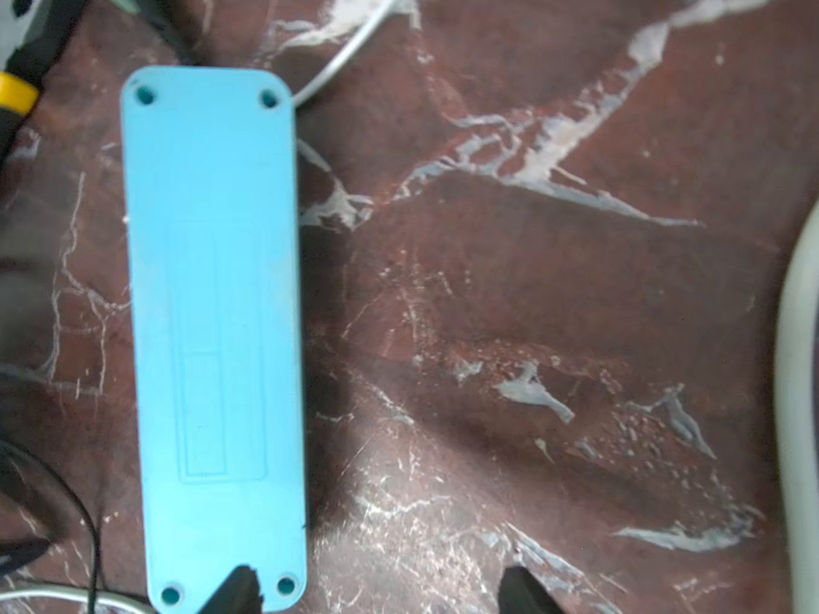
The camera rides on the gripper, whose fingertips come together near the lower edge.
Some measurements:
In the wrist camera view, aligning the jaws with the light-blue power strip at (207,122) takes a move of fifty-four millimetres to the left and ninety-one millimetres up.
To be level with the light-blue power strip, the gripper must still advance eighty-one millimetres.
